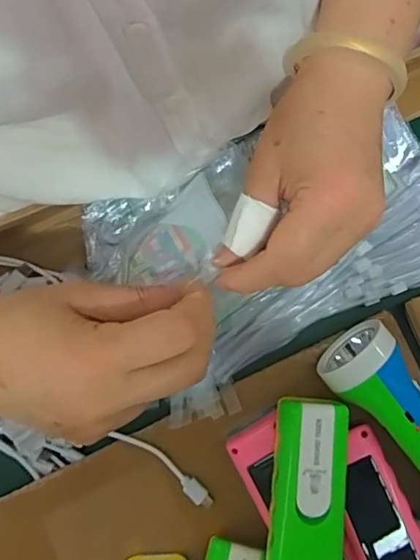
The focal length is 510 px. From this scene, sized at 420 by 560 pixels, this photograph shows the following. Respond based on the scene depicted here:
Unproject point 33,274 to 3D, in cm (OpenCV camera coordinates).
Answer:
(-12.7, -0.7, 38.8)

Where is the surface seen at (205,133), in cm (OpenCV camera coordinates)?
(-0.3, -9.1, 30.7)

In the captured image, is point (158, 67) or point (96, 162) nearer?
point (158, 67)

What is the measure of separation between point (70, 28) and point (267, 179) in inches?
4.41

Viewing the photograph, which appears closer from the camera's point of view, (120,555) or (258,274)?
(258,274)

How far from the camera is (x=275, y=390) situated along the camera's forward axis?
0.37m

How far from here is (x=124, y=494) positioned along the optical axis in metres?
0.38

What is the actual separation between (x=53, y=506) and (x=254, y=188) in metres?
0.27

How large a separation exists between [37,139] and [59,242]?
0.358ft

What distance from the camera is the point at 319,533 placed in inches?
11.99

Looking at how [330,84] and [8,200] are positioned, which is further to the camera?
[8,200]

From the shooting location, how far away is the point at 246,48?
0.31 m

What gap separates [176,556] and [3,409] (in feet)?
0.60

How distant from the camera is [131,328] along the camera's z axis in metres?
0.24

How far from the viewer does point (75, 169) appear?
1.083ft

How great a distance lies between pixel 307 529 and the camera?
0.998ft

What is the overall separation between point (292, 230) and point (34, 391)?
0.450ft

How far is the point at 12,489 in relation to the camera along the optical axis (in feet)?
1.27

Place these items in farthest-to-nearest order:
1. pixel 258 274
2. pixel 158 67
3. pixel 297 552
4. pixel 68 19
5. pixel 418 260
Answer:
pixel 418 260 → pixel 297 552 → pixel 158 67 → pixel 258 274 → pixel 68 19

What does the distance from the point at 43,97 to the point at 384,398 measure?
259mm

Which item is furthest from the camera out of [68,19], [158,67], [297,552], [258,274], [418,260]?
[418,260]

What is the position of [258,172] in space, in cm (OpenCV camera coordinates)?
(2.5, -5.5, 25.1)

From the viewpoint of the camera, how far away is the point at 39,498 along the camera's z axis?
38.4 centimetres
